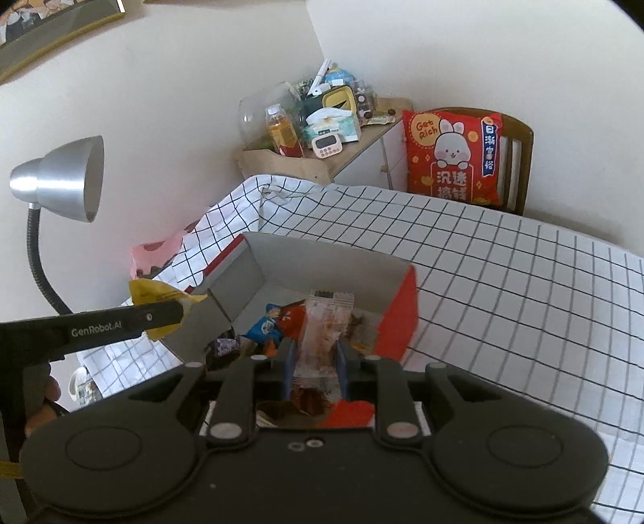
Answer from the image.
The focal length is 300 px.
distance the red rabbit cushion at (455, 157) and the cluttered side cabinet at (366, 165)
Answer in cm. Roughly is fine. Just the number.

33

How far does the red rabbit cushion at (455, 157) lie from the point of view of this shot (cm)? Roughly is fine. Just the number.

86

Depth to point (192, 103), please. Answer in cm. Roughly is fine. Just the number.

69

i need the depth for the open red cardboard box at (397, 310)
Answer in cm. Roughly is fine. Just the number.

29

What's the camera-distance offset of point (345, 147) beyond point (367, 374) (cm)? Roughly is fine. Just the number.

70

Give the 3D distance separating point (67, 225) and the open red cardboard box at (397, 310). Answer in cm. Roughly is fine. Just the number.

72

